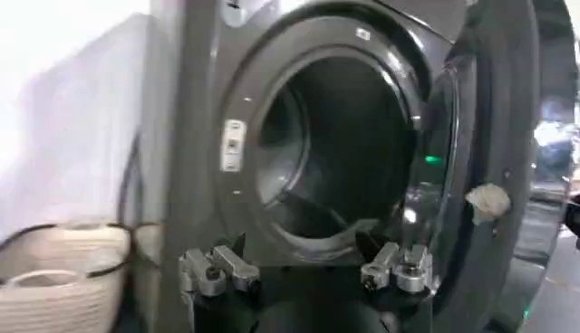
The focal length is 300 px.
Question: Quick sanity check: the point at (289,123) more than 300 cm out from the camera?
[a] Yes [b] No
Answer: [b]

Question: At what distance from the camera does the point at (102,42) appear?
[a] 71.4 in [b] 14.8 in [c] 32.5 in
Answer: [c]

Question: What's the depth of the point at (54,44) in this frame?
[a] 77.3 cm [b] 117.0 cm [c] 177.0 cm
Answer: [a]

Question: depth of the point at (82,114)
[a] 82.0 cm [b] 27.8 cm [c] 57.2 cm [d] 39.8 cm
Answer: [a]

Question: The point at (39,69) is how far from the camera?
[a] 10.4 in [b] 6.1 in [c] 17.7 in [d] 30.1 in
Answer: [d]

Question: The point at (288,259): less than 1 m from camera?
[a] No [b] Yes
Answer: [b]

